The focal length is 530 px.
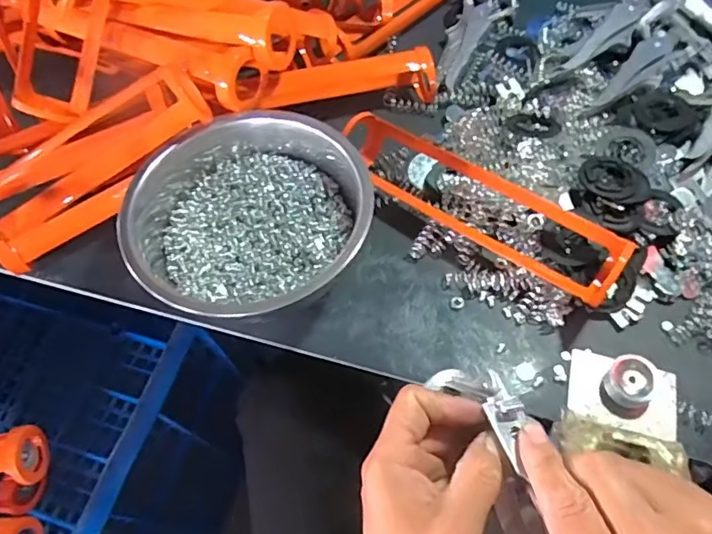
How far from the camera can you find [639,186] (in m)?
0.434

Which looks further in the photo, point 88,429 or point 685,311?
point 88,429

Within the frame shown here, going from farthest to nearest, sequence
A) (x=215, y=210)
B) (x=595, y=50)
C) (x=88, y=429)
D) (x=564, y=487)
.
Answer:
1. (x=88, y=429)
2. (x=595, y=50)
3. (x=215, y=210)
4. (x=564, y=487)

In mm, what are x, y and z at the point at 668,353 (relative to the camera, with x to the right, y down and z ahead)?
(236, 65, 399)

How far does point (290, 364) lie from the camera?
50.5 cm

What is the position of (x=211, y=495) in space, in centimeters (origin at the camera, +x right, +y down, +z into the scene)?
(-21.3, 33.6, 79.0)

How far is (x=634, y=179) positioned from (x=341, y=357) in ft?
0.921

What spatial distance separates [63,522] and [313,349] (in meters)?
0.356

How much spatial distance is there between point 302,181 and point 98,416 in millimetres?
370

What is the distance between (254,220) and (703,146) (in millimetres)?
386

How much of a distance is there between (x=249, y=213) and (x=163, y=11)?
18.5 centimetres

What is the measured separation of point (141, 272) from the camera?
1.241 ft

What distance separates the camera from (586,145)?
47.0 cm

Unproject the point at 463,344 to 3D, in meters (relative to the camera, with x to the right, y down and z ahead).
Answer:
(0.084, 0.060, 0.416)

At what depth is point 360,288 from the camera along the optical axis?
0.445 metres

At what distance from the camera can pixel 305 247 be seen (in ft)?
1.429

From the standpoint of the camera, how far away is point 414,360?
1.348 feet

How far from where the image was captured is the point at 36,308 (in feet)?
2.211

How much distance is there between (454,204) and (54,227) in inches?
13.82

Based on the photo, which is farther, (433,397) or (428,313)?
(428,313)

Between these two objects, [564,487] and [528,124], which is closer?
[564,487]

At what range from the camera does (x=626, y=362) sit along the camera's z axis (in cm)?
37.4

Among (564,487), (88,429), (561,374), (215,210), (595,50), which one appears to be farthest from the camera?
(88,429)
